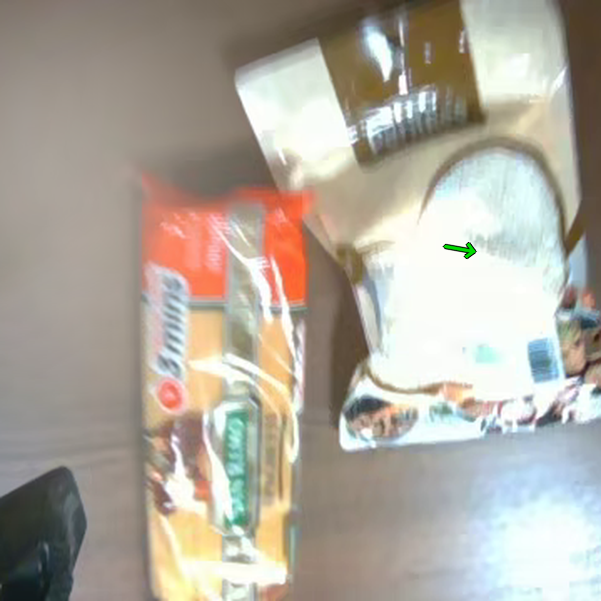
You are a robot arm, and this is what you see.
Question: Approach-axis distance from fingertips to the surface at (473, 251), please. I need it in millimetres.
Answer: About 190 millimetres, forward only.

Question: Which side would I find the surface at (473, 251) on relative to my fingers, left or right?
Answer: Right, as far as I can tell.

